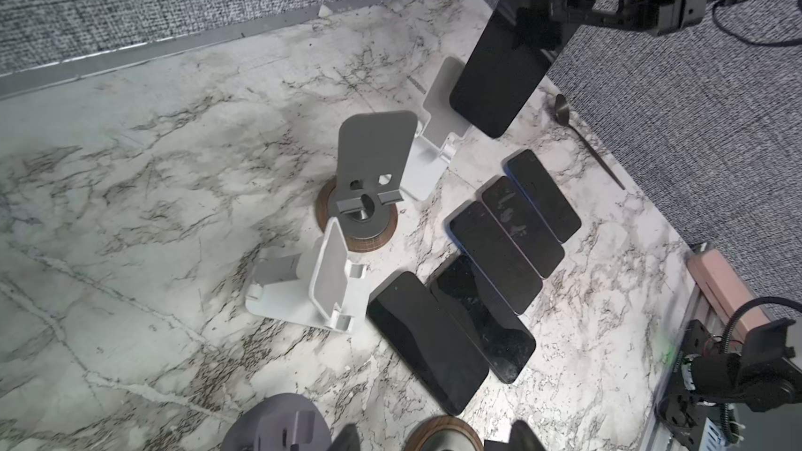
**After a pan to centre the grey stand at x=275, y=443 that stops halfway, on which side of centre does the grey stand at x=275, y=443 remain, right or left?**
left

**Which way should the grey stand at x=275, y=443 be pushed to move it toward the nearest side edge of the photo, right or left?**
left

